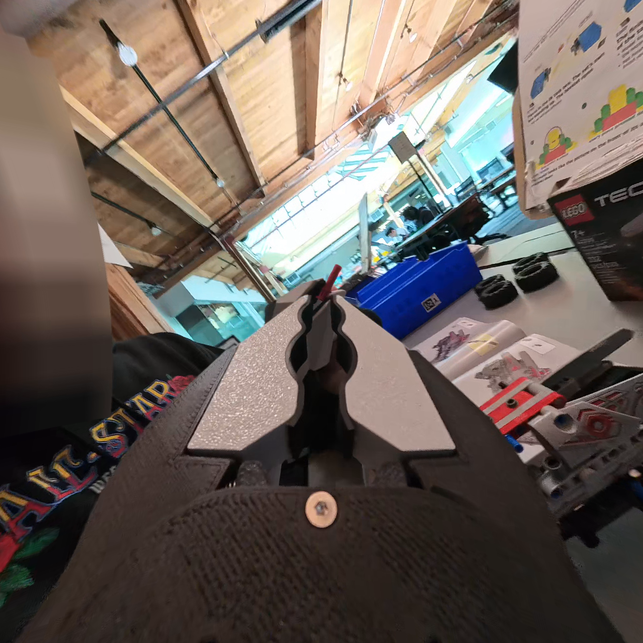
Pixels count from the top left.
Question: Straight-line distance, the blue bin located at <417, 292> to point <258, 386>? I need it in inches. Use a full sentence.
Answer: The segment joining the blue bin located at <417, 292> and point <258, 386> has a length of 24.2 inches.

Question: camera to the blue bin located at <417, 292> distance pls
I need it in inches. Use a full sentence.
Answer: From the look of it, the blue bin located at <417, 292> is 25.1 inches from the camera.

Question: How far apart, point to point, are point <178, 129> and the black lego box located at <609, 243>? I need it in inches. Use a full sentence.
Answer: The straight-line distance between point <178, 129> and the black lego box located at <609, 243> is 154.3 inches.

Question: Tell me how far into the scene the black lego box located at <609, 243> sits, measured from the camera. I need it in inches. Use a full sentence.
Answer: The black lego box located at <609, 243> is at a depth of 10.7 inches.

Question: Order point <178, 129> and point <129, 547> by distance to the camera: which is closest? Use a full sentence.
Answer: Out of point <178, 129> and point <129, 547>, closest to the camera is point <129, 547>.

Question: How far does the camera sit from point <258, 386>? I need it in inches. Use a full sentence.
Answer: From the look of it, point <258, 386> is 3.1 inches from the camera.

